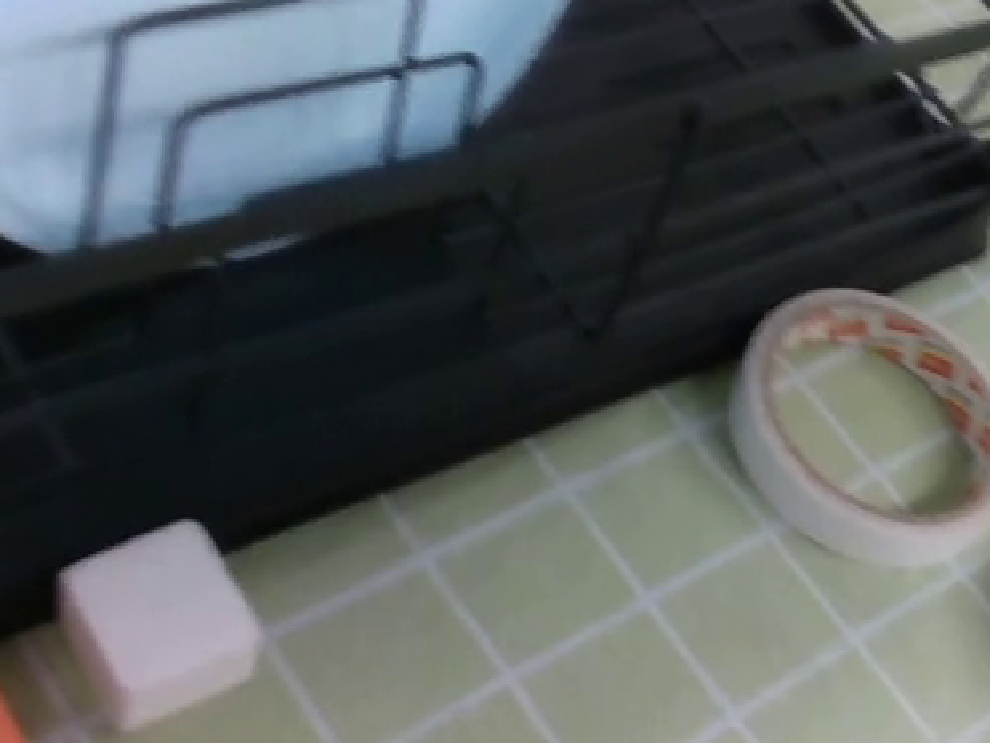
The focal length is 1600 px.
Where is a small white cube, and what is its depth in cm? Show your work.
Location: (163, 629)
Edge pixels: (121, 547), (198, 702)
Apparent size = √((198 - 121)² + (702 - 547)²) = 173 px
Real size ≈ 4.1 cm
Distance = focal length · real size / apparent size = 1600 · 4.1 / 173 = 37.9 cm
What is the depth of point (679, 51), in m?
0.57
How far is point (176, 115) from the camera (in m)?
0.41
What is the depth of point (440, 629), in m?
0.42
